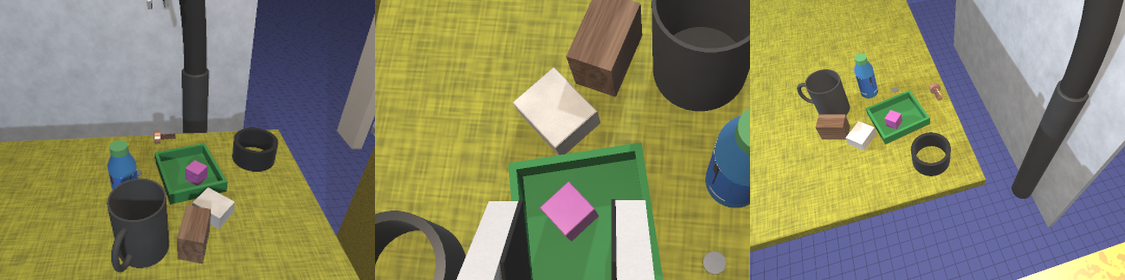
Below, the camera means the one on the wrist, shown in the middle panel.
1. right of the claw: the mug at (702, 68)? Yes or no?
yes
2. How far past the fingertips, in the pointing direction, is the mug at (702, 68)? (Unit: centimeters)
27.8 centimeters
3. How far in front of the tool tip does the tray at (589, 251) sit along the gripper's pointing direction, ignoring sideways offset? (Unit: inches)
10.2 inches
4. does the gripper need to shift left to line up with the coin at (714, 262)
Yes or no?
no
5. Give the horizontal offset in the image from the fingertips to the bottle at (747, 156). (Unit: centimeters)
right: 9.7 centimeters
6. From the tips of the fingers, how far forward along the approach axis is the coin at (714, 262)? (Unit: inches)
9.7 inches
